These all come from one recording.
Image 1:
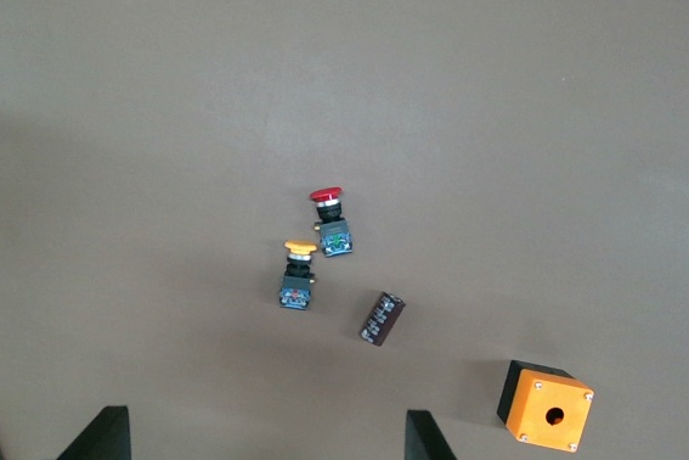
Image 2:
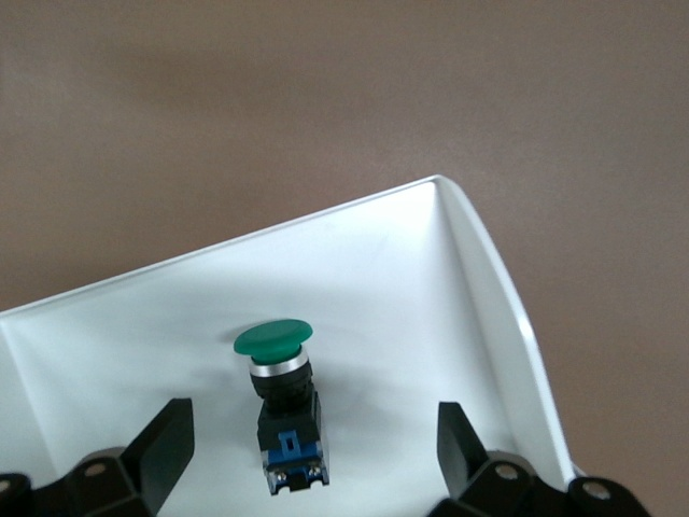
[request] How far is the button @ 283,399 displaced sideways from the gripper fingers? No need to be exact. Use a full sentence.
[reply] The lateral move that lines the hand up with the button @ 283,399 is 21 mm left.
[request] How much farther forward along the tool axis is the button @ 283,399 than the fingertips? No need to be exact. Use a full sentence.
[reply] Looking down the gripper's axis, the fingertips are behind the button @ 283,399 by 46 mm.
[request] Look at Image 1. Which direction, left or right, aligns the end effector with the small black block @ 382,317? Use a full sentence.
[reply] To reach the small black block @ 382,317, the hand has to go right.
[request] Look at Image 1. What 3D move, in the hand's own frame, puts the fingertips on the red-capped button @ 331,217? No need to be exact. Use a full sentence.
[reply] To bring the fingertips to the red-capped button @ 331,217, the gripper must move 48 mm right, 52 mm up and 401 mm forward.
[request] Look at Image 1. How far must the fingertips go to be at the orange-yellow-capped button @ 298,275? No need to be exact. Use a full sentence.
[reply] The Euclidean distance from the gripper fingertips to the orange-yellow-capped button @ 298,275 is 404 mm.
